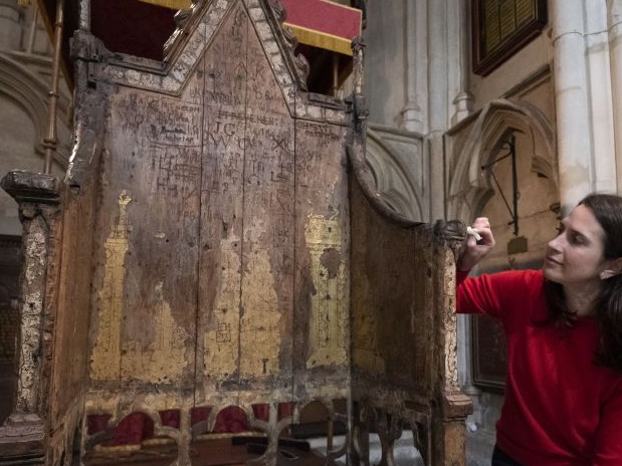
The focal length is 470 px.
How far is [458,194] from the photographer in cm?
419

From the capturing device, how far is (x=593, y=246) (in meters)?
0.96

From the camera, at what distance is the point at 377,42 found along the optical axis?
18.6 feet

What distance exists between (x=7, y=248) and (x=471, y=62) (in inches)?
167

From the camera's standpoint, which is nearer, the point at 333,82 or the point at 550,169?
the point at 333,82

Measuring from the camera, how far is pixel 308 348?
166cm

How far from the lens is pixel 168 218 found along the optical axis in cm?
161

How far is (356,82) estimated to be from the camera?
1893 millimetres

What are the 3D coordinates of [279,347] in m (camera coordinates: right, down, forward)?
(-0.10, 0.41, 1.65)

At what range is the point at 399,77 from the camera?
5236mm

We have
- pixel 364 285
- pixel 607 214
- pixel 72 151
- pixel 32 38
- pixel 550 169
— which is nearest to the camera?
pixel 607 214

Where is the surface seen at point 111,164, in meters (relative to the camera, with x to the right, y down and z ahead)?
(-0.61, -0.21, 1.57)

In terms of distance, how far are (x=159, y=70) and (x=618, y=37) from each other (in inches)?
107

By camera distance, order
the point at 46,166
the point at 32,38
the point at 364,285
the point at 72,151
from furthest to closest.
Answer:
the point at 32,38 → the point at 46,166 → the point at 364,285 → the point at 72,151

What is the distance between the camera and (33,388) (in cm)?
91

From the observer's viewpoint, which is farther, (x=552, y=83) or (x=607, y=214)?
(x=552, y=83)

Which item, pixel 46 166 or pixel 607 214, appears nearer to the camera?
pixel 607 214

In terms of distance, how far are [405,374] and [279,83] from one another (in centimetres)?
114

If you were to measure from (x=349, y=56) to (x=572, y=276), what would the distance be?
1967mm

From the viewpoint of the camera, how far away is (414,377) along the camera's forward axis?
1.28m

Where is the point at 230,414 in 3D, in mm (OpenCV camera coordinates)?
(-489, 1134, 2931)

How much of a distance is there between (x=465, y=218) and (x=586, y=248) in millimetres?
3289

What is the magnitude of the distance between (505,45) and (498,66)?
215 mm
